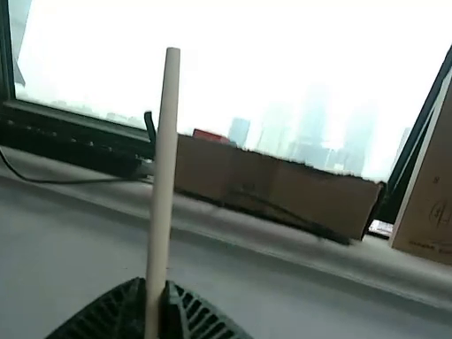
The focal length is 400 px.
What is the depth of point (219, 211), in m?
0.331
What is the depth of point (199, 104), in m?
0.687
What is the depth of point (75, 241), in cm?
40.9
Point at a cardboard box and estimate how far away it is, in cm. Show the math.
Location: (235, 177)
Edges: (267, 217), (281, 160)
Span in pixels = √((281 − 267)² + (217 − 160)²) = 59 px
Actual span ≈ 4.6 cm
Distance from the camera = focal length × actual span ÷ span in pixels = 400 × 4.6 ÷ 59 = 31.2 cm
